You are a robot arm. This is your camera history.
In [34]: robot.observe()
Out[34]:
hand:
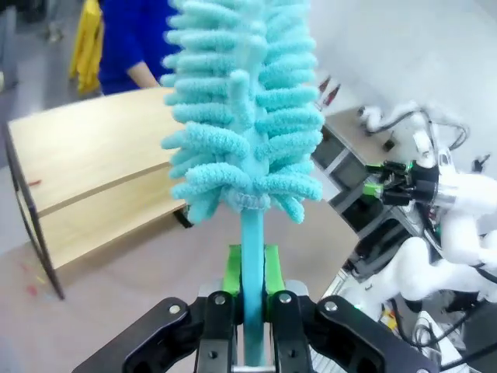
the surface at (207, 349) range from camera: 0.083 m
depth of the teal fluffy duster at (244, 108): 0.107 m
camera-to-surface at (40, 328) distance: 0.435 m
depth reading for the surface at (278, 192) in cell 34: 0.115 m
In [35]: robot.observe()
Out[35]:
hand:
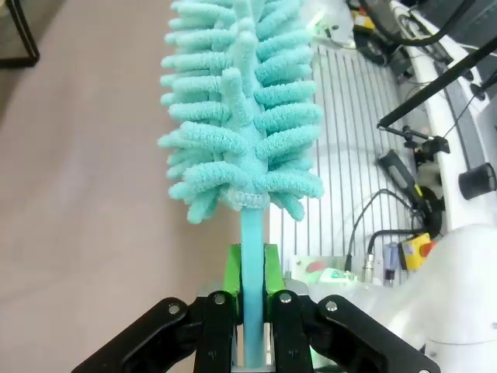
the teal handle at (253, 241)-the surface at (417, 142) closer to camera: the teal handle at (253, 241)
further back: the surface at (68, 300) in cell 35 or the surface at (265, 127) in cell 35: the surface at (68, 300) in cell 35
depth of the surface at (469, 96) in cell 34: 2.344 m
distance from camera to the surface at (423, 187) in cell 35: 0.671 m
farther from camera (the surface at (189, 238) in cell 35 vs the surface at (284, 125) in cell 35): the surface at (189, 238) in cell 35
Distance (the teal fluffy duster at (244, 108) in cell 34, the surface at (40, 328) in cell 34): 0.644 m
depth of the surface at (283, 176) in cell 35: 0.117 m
